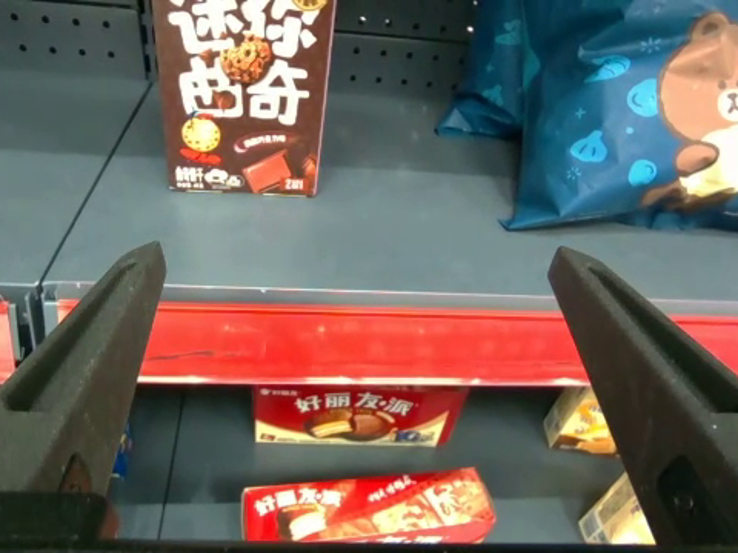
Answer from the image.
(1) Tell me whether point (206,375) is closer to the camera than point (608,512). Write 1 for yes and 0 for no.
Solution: 1
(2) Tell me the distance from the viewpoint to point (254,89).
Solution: 27.0cm
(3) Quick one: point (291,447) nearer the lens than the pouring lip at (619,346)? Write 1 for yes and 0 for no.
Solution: I don't see a pouring lip.
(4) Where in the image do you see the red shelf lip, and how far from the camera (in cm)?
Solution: (328,341), 24.9cm
